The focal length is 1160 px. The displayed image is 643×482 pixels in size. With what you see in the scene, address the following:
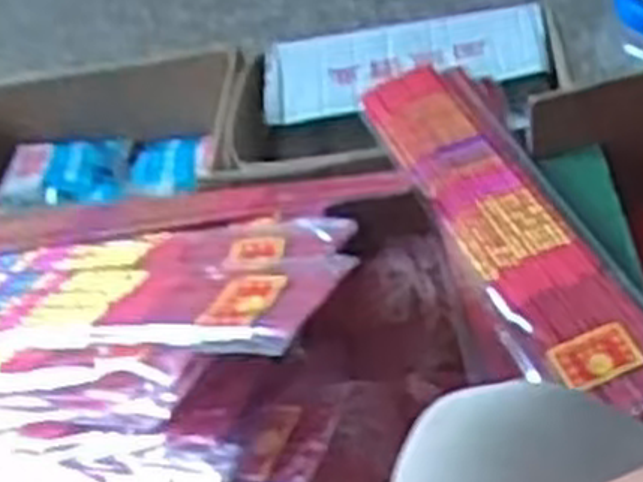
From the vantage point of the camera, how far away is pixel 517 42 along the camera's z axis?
112.3cm

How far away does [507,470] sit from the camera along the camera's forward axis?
20.29 inches

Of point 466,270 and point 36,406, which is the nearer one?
point 36,406

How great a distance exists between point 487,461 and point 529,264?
392 mm

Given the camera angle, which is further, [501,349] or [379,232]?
[379,232]

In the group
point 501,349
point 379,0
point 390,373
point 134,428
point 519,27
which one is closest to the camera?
point 134,428

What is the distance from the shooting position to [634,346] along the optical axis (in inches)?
32.37

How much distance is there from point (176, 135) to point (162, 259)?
1.410ft

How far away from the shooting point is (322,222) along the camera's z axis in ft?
2.914

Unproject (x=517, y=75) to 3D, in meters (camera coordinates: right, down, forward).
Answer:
(0.188, -0.159, 1.103)

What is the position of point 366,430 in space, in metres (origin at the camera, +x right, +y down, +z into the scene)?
(0.036, 0.149, 0.925)

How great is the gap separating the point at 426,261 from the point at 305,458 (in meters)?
0.328

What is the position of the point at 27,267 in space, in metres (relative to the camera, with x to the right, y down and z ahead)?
(-0.227, 0.020, 0.951)

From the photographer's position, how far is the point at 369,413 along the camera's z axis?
93.3 centimetres

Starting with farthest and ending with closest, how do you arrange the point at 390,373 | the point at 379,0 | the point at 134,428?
the point at 379,0 → the point at 390,373 → the point at 134,428

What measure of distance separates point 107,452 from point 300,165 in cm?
32.6

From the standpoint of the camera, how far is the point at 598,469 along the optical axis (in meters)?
0.515

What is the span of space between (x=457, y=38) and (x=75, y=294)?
473 mm

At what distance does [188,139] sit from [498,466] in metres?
0.791

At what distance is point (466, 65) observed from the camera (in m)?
1.090

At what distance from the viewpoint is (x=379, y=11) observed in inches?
54.07

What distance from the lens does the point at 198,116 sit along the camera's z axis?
1275 millimetres

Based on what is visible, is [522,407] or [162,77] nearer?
[522,407]
